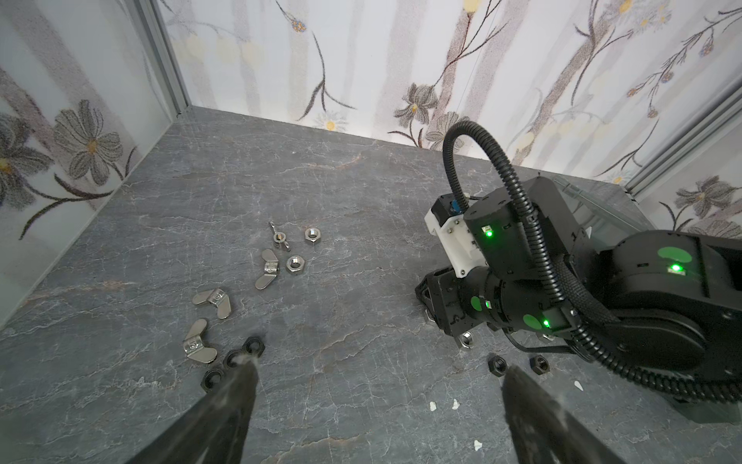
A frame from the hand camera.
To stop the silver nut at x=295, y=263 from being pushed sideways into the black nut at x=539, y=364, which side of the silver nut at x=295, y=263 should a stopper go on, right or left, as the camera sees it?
right

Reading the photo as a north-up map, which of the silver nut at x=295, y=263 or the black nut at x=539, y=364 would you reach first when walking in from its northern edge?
the silver nut

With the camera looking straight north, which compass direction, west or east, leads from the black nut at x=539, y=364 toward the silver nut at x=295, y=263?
west

